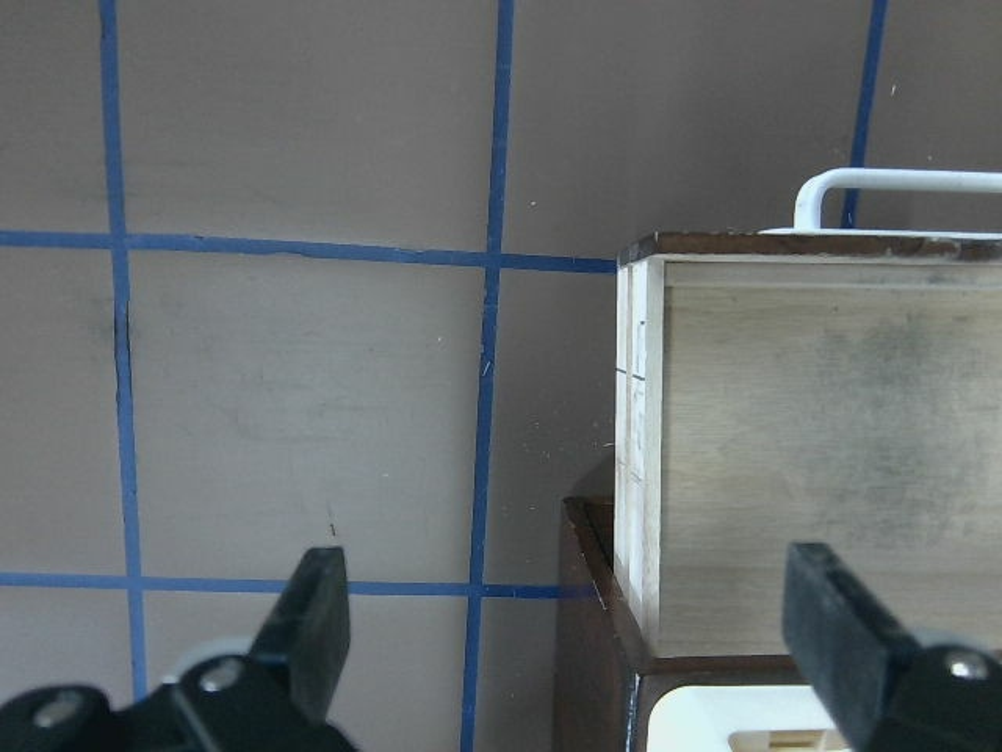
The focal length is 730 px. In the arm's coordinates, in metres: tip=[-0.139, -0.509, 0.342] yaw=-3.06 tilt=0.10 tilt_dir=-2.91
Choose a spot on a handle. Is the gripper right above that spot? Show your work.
Handle: at (944, 180)
Where the gripper would land: (492, 336)
Offset right in the image ≈ 0.216 m
Offset up in the image ≈ 0.090 m
Image right, in the arm's axes = (cos(yaw), sin(yaw)) = (cos(-3.06), sin(-3.06)) = (-0.997, -0.082)
Image up, in the arm's axes = (-sin(yaw), cos(yaw)) = (0.082, -0.997)
Move = offset right × image right + offset up × image up = 0.216 × (-0.997, -0.082) + 0.090 × (0.082, -0.997) = (-0.208, -0.107) m
Target = tip + move = (-0.139, -0.509) + (-0.208, -0.107) = (-0.347, -0.616) m
Distance to move = √((-0.208)² + (-0.107)²) = 0.234 m
Lined up (within 0.02 m)? 0.234 ≥ 0.02, so no
